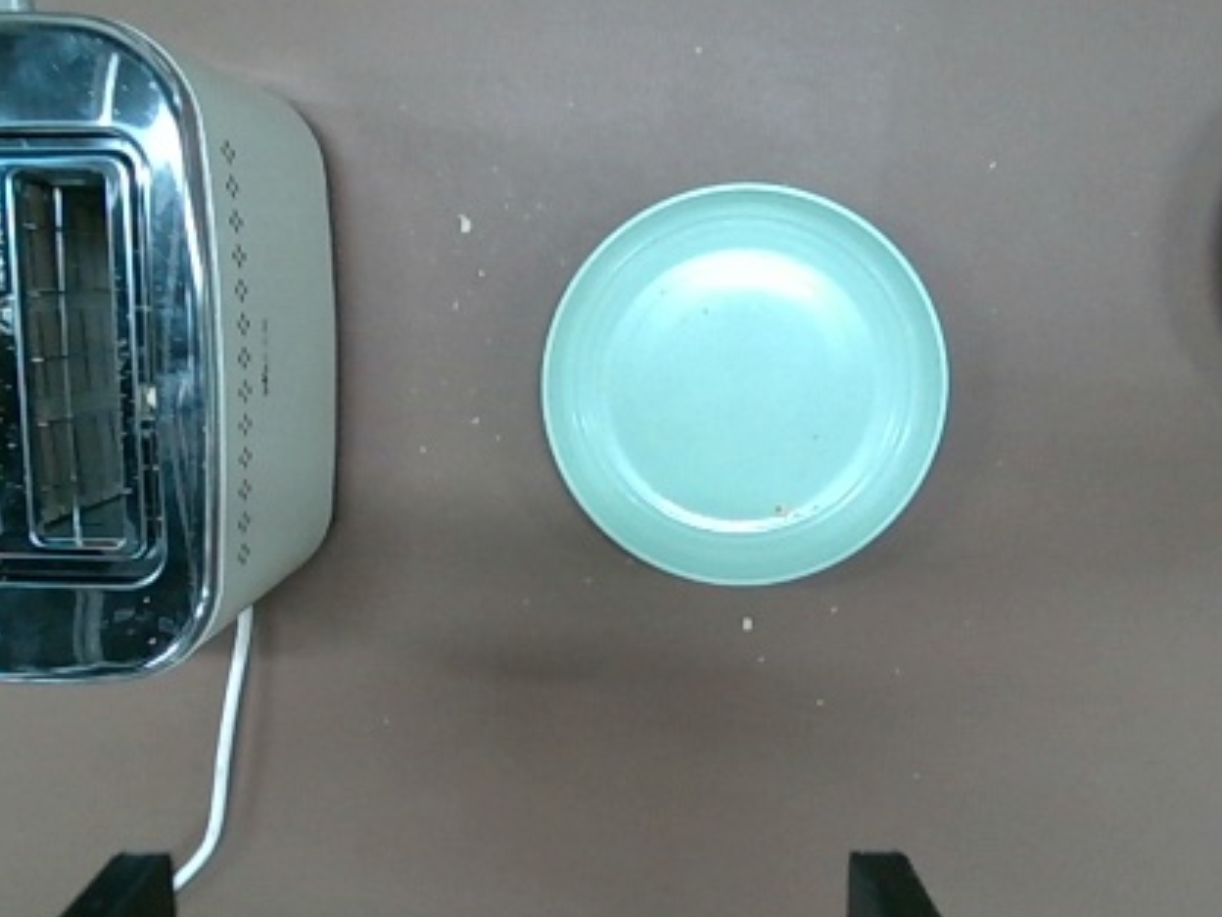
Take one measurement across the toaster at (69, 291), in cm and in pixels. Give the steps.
Actual size ≈ 24.3 cm
Edges: (46, 13), (102, 678)
Apparent size = √((102 − 46)² + (678 − 13)²) = 667 px
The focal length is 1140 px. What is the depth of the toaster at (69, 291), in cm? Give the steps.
Depth = focal length × actual size ÷ apparent size = 1140 × 24.3 ÷ 667 = 41.5 cm
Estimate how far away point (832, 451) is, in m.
0.58
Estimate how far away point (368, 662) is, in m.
0.62
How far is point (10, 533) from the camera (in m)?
0.42
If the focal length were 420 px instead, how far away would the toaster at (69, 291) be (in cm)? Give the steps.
Depth = focal length × actual size ÷ apparent size = 420 × 24.3 ÷ 667 = 15.3 cm
